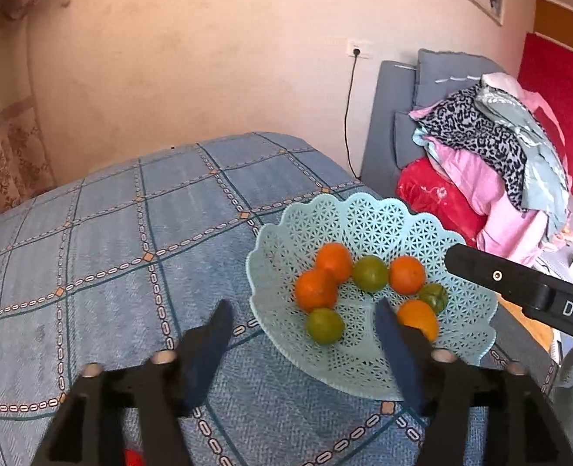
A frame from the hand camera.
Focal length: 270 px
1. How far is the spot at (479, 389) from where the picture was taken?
2.2 inches.
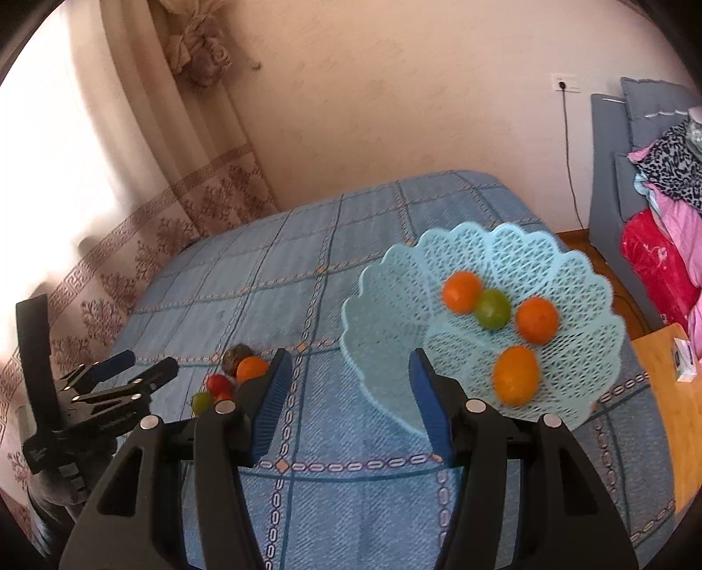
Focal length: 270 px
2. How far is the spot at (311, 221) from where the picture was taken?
20.2 inches.
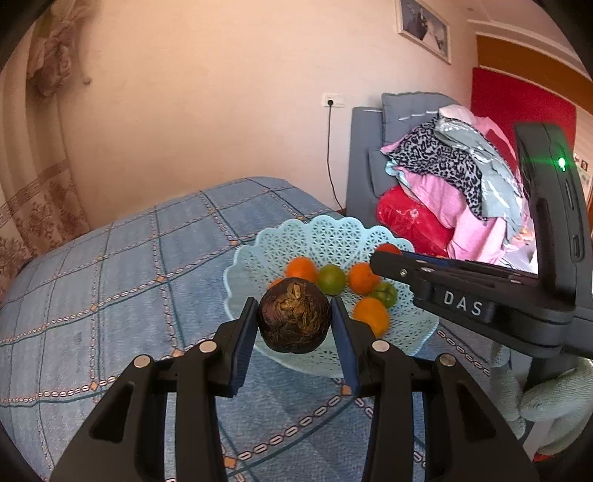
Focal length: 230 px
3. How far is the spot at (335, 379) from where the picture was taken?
7.1 inches.
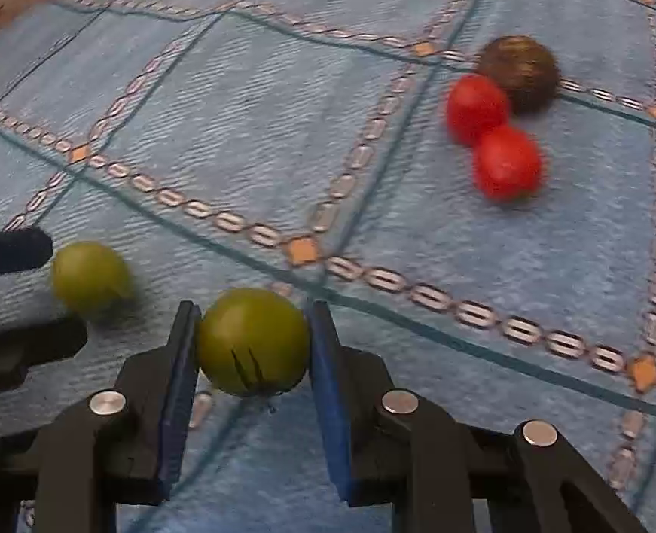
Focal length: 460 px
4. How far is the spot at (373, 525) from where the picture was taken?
4.4 inches.
